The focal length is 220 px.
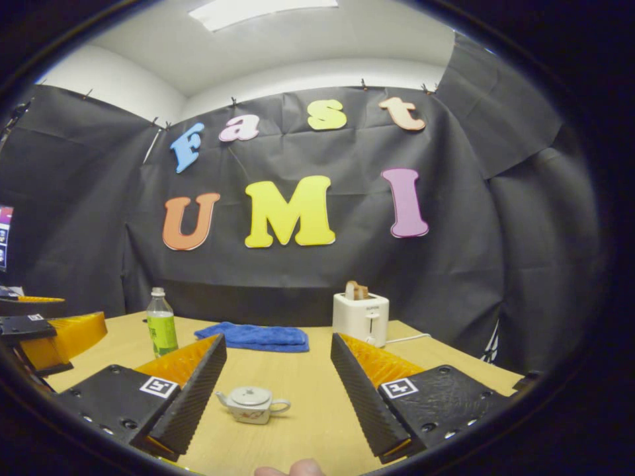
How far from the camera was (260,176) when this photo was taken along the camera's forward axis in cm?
88.1

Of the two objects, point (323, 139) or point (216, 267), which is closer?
point (216, 267)

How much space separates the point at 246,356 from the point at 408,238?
699 millimetres

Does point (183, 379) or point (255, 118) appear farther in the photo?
point (255, 118)

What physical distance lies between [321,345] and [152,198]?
1.164 m

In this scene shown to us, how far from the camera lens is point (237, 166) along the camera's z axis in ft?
2.985

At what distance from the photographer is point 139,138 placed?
35.06 inches

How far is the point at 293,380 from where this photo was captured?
353 millimetres

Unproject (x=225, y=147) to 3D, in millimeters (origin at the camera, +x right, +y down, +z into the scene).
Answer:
(-467, -561, 950)

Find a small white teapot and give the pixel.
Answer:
(251, 404)

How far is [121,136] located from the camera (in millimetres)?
737

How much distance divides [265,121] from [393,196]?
0.825 m

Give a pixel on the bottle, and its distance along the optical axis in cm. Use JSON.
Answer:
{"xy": [161, 324], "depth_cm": 30.7}

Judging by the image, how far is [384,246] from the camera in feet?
2.482

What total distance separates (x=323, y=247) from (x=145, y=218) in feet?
3.119

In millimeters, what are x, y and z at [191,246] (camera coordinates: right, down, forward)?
(-559, 43, 817)

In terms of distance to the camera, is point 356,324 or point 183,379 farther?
point 356,324

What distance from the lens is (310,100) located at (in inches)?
39.58

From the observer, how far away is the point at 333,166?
864 millimetres
